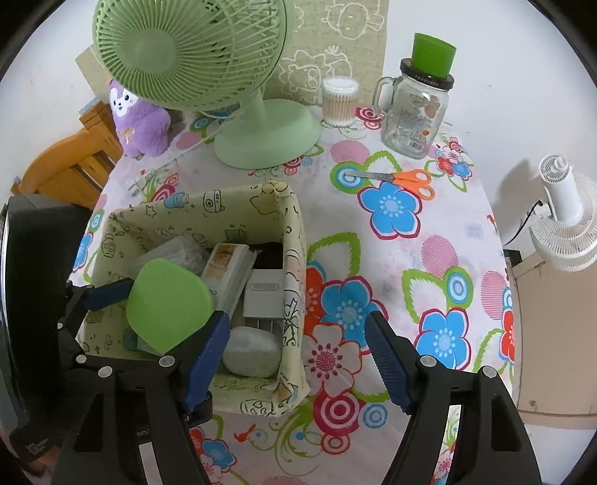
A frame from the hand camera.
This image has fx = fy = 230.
Input: 0.1m — is the spot at (418, 362) closer than that to the camera?
Output: yes
Input: The spot at (168, 297) or the spot at (431, 276): which one is nearer the camera?
Output: The closer one is the spot at (168, 297).
Input: Find the distance between the spot at (268, 328) and the camera.
Output: That's 0.197m.
Input: Please verify whether the lens is less than 0.61m from the spot at (243, 178).
Output: yes
Input: The spot at (483, 201) vs the spot at (165, 246): is the first one nearer the camera?
Output: no
Input: Estimate how far the spot at (268, 328) lies from the spot at (165, 246) in the physical scene.
Output: About 0.126m.
